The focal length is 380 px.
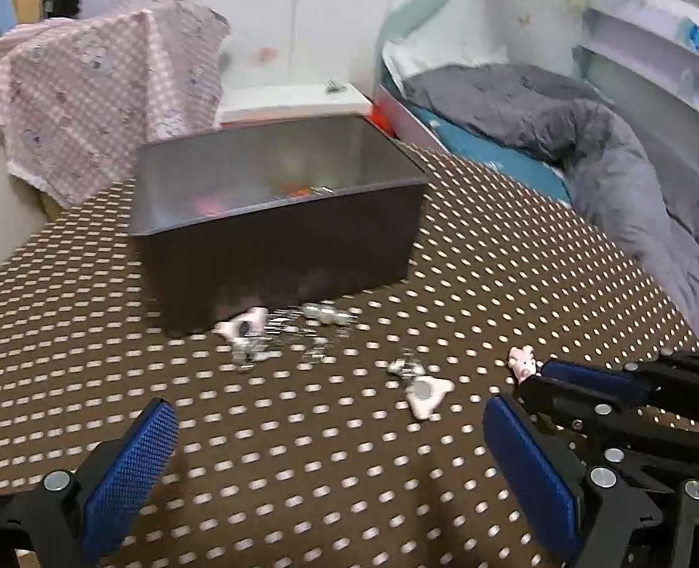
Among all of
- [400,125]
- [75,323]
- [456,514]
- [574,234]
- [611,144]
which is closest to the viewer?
[456,514]

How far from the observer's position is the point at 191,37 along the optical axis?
0.92m

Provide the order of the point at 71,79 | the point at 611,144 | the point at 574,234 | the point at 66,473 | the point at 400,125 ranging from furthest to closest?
the point at 400,125
the point at 611,144
the point at 71,79
the point at 574,234
the point at 66,473

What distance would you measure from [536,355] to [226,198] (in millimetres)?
211

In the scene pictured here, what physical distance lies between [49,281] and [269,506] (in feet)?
0.66

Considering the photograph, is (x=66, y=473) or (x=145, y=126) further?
(x=145, y=126)

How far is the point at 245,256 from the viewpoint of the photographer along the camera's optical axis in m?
0.16

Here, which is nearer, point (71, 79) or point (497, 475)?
point (497, 475)

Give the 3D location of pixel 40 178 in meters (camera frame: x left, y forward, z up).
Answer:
(0.810, 0.739, 0.288)

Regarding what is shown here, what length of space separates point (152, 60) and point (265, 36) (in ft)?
2.68

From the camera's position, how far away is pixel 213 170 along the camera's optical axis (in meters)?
0.22

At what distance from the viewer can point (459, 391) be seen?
0.566 feet

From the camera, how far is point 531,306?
217 mm

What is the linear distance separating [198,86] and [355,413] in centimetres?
120.4

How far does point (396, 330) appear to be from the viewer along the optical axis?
0.643 feet

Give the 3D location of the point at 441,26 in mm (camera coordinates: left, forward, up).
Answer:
(-420, 1380, 1131)

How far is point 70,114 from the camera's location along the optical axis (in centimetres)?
67.2

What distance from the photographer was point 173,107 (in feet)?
2.39

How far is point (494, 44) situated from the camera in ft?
4.84

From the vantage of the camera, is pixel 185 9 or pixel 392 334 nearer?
pixel 392 334

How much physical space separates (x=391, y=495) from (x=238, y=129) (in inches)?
8.14

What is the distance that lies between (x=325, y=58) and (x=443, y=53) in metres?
0.53

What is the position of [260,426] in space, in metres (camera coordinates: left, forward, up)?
(0.038, 0.152, -0.061)
